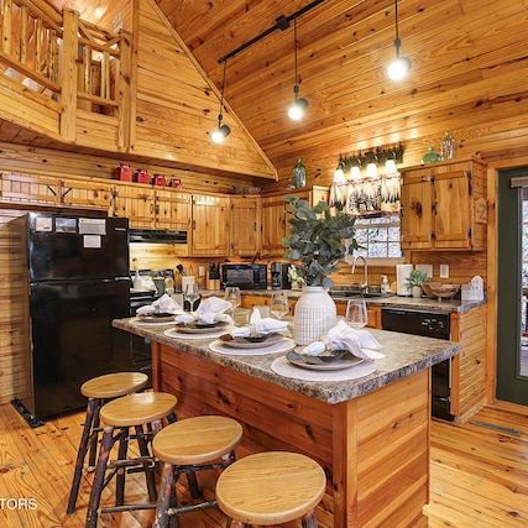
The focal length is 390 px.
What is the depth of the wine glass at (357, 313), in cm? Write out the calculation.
Edge pixels: (357, 298), (357, 328)
Actual size ≈ 12.2 cm
Apparent size = 328 - 298 = 30 px
Depth = focal length * actual size / apparent size = 390 * 12.2 / 30 = 158.6 cm
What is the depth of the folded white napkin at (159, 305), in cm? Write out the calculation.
Edge pixels: (136, 310), (182, 308)
Actual size ≈ 27.6 cm
Apparent size = sqrt((182 - 136)^2 + (310 - 308)^2) = 46 px
Depth = focal length * actual size / apparent size = 390 * 27.6 / 46 = 234.0 cm
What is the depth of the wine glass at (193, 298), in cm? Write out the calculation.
Edge pixels: (192, 281), (192, 312)
Actual size ≈ 18.3 cm
Apparent size = 312 - 281 = 31 px
Depth = focal length * actual size / apparent size = 390 * 18.3 / 31 = 230.2 cm
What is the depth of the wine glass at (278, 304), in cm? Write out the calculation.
Edge pixels: (278, 290), (280, 319)
Actual size ≈ 13.5 cm
Apparent size = sqrt((280 - 278)^2 + (319 - 290)^2) = 29 px
Depth = focal length * actual size / apparent size = 390 * 13.5 / 29 = 181.6 cm
